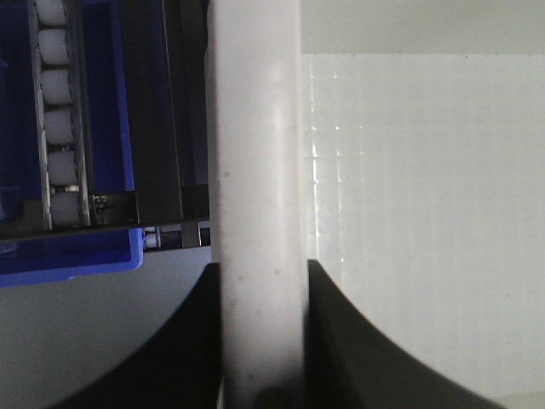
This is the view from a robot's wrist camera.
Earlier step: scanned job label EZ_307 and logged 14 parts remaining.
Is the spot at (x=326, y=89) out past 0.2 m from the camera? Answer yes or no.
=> yes
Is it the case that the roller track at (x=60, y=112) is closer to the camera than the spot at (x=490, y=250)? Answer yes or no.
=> no
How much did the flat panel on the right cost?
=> Can't tell from the photo.
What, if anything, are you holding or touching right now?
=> A pale, rounded upright shape lies between the dark blurry shapes at the bottom, but I can't tell whether I'm gripping it.
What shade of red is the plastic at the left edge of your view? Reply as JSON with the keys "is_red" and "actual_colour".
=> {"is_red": false, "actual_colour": "blue"}
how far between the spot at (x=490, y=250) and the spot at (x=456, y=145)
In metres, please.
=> roughly 0.082 m
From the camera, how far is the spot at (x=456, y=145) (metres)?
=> roughly 0.314 m
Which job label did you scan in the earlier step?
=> EZ_307
